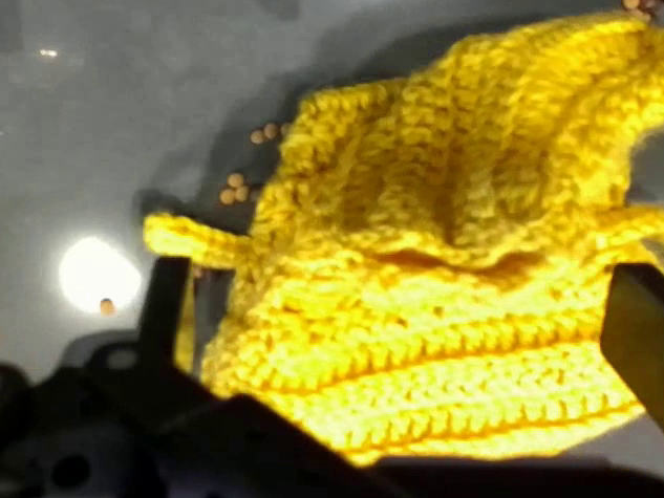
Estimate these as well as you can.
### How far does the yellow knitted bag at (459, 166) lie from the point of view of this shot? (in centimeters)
Roughly 23.8 cm.

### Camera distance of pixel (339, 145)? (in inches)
Somewhere near 10.2 in.

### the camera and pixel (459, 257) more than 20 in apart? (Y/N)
N

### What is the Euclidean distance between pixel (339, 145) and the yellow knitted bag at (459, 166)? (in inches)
approx 1.7 in

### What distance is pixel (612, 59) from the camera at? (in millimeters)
Around 250 mm.

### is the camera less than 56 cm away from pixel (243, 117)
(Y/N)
Y

